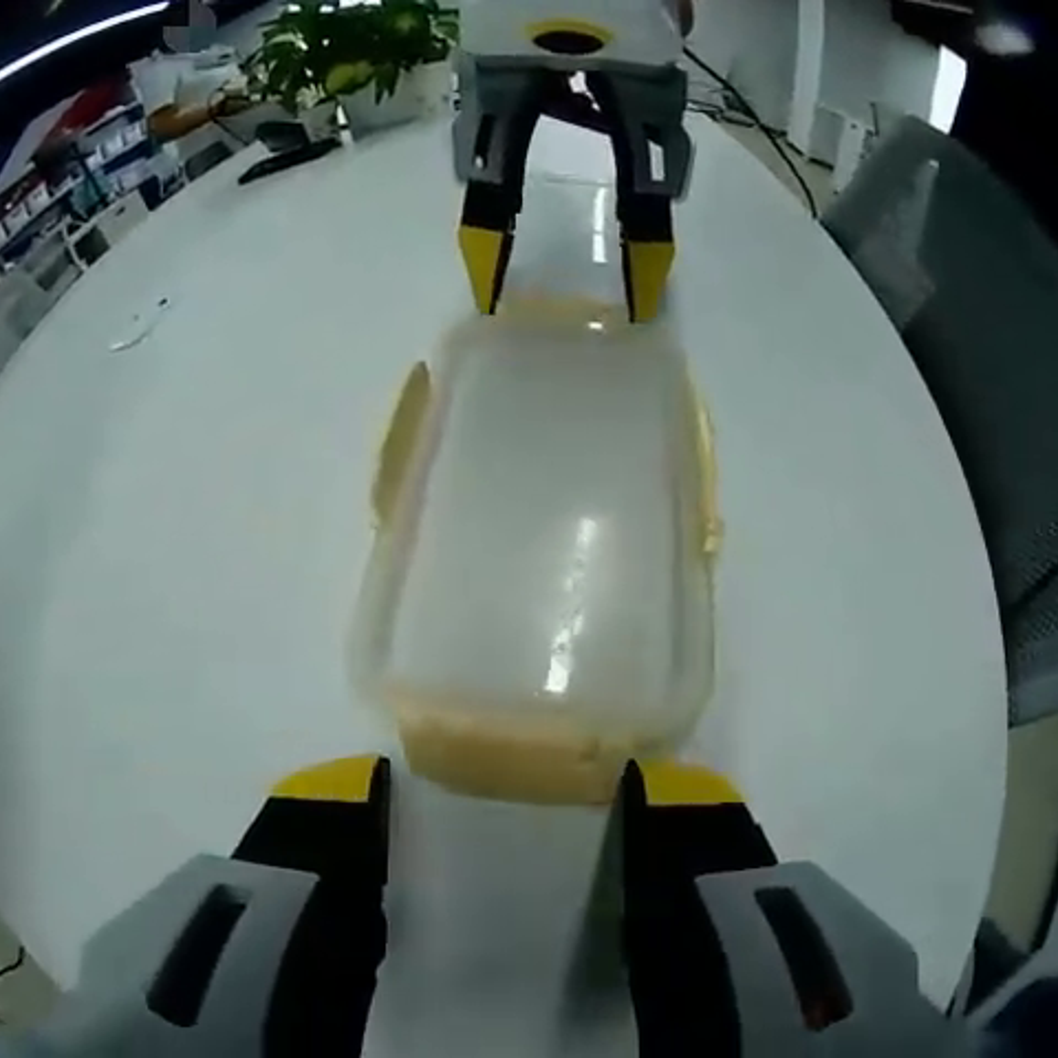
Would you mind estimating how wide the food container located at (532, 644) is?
11.7 cm.
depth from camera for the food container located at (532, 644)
14.0 cm.
